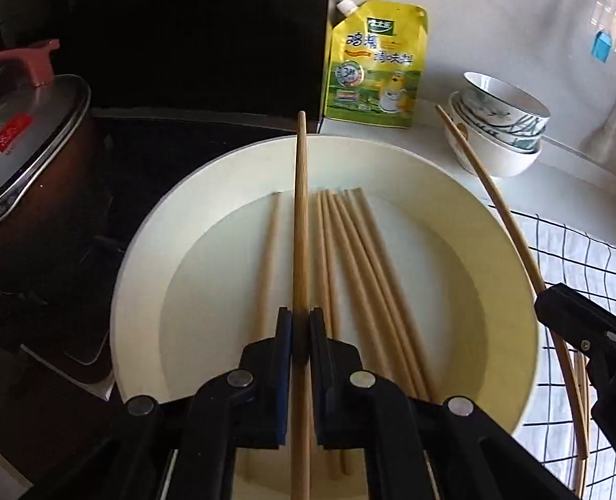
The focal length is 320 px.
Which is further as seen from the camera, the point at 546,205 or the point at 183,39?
the point at 546,205

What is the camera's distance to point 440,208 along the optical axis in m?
0.266

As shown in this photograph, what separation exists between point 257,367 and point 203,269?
173 mm

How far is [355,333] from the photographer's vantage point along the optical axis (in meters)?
0.224

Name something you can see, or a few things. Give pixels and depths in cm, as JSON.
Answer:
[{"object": "basin", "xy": [155, 252], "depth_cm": 21.2}]

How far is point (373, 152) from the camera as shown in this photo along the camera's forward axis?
0.869 feet

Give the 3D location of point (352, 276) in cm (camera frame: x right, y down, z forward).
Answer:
(3.5, 2.1, 24.7)

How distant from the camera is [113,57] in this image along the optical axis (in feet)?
1.083

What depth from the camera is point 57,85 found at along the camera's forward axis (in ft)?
0.557

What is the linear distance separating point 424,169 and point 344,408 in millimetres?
230

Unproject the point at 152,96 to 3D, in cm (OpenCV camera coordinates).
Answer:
(-22.6, -22.3, 38.4)

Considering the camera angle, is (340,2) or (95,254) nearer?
(95,254)

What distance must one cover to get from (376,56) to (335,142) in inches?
7.47

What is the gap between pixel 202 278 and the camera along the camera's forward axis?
0.242 metres

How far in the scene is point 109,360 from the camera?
21.7cm

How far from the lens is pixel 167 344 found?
0.689 feet

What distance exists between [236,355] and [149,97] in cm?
39.1

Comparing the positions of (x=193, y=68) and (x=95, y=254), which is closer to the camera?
(x=95, y=254)
